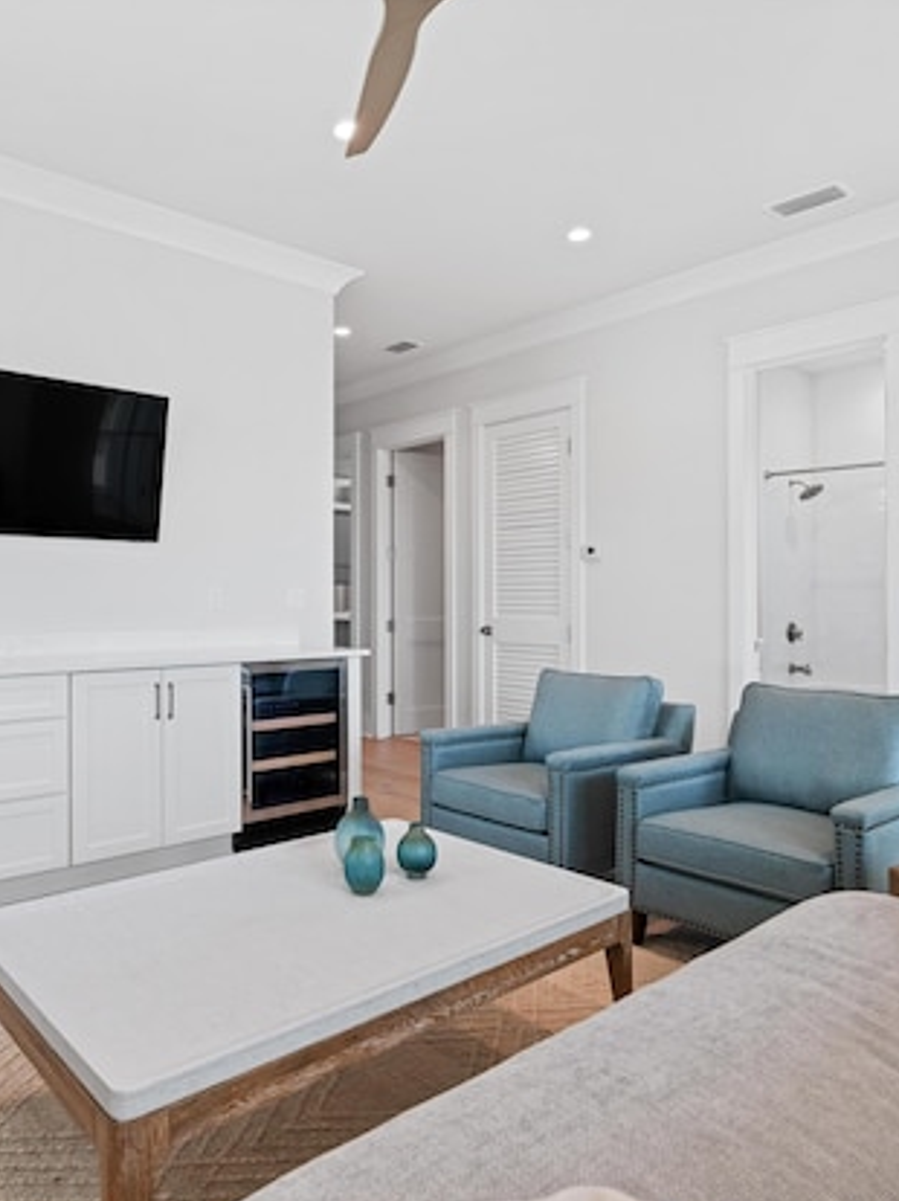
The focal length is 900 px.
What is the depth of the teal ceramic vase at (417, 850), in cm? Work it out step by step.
Edge pixels: (417, 821), (417, 879)
Real size ≈ 13.9 cm
Size in the image = 879 - 821 = 58 px
Distance from the camera = focal length * real size / size in the image = 900 * 13.9 / 58 = 215.7 cm
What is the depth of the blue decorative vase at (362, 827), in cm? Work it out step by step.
Edge pixels: (365, 796), (337, 859)
Real size ≈ 16.5 cm
Size in the image = sqrt((365 - 337)^2 + (859 - 796)^2) = 69 px
Distance from the camera = focal length * real size / size in the image = 900 * 16.5 / 69 = 215.2 cm
